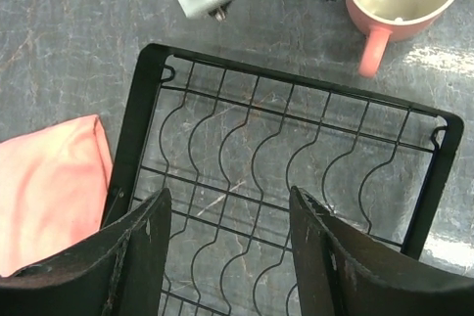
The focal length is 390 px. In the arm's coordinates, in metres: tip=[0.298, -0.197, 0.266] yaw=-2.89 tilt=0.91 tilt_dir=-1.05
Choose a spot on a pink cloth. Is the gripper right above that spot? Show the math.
Pink cloth: at (28, 193)
Going straight down, the gripper lands at: (311, 164)
Error right in the picture ~ -0.323 m
Error up in the picture ~ -0.037 m
Picture right, in the arm's axes = (cos(yaw), sin(yaw)) = (cos(-2.89), sin(-2.89)) = (-0.969, -0.249)
Picture up, in the arm's axes = (-sin(yaw), cos(yaw)) = (0.249, -0.969)
Move = error right * picture right + error up * picture up = -0.323 * (-0.969, -0.249) + (-0.037) * (0.249, -0.969) = (0.304, 0.116) m
New position = tip + move = (0.298, -0.197) + (0.304, 0.116) = (0.602, -0.081) m
Length of the move = sqrt(0.304**2 + 0.116**2) = 0.325 m
Lined up (within 0.02 m)? 0.325 >= 0.02, so no
